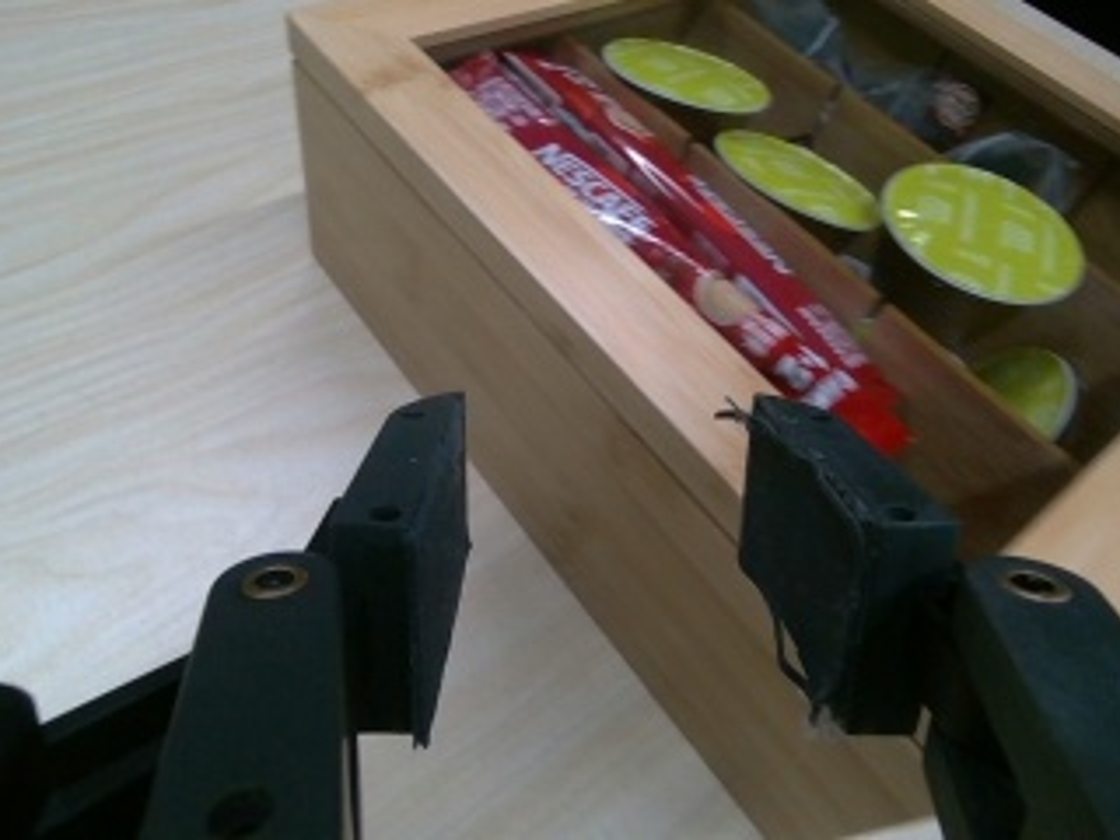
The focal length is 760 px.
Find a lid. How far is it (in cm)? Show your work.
Pixel: (971, 222)
Opposite edges: (882, 189), (1080, 277)
Size in the image = sqrt((1080 - 882)^2 + (277 - 189)^2) = 217 px
True size: about 5.4 cm
Distance from the camera = focal length * true size / size in the image = 760 * 5.4 / 217 = 18.9 cm
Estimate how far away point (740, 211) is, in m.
0.20
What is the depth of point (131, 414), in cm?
22.0
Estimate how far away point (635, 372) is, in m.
0.14
